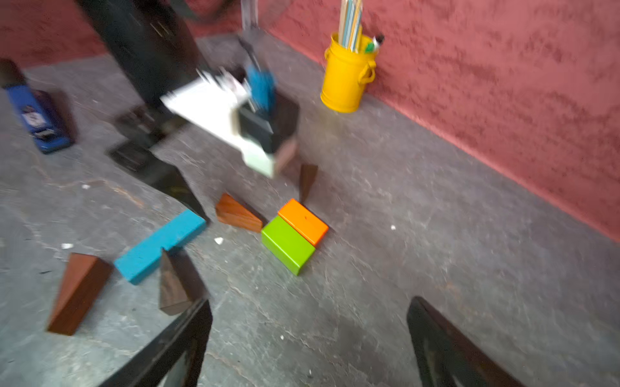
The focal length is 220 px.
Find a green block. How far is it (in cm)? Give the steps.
Location: (289, 246)
Edge pixels: (266, 225), (305, 261)
Size in the image = √((305 − 266)² + (261 − 225)²) = 53 px
Actual size ≈ 6.0 cm
Distance = focal length × actual size ÷ size in the image = 220 × 6.0 ÷ 53 = 24.9 cm
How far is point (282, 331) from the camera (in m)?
0.224
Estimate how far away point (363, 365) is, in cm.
21.8
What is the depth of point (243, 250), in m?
0.267
